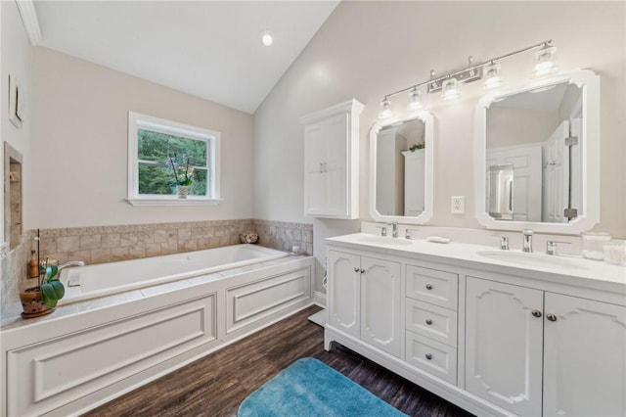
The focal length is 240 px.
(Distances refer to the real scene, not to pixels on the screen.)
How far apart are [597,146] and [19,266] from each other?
3.65m

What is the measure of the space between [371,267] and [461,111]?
131cm

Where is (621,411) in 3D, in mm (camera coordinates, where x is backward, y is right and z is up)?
(-944, 1196, -786)

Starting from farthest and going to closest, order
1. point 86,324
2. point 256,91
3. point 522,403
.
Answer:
point 256,91
point 86,324
point 522,403

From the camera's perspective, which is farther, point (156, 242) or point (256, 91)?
point (256, 91)

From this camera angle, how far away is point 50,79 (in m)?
2.14

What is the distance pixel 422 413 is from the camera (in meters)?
1.40

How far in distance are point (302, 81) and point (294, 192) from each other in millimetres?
1333

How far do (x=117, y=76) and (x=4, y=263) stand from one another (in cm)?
202

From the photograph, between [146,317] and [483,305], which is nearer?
[483,305]

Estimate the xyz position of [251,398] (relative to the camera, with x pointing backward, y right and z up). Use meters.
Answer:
(-1.51, -0.38, -1.18)

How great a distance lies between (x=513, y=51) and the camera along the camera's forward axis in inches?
61.8

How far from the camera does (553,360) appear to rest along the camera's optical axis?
3.50ft

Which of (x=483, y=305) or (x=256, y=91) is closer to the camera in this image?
(x=483, y=305)

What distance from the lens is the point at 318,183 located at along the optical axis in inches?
99.9

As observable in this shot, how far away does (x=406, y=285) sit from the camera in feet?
5.01

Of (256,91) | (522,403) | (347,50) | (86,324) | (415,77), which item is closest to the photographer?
(522,403)

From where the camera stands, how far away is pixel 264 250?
10.4 ft

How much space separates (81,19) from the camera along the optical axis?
6.64ft

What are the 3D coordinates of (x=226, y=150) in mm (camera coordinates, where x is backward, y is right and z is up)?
(-3367, -1196, 804)

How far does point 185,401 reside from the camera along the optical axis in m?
1.49

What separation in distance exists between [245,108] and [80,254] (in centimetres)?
254

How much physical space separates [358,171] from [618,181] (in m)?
1.62
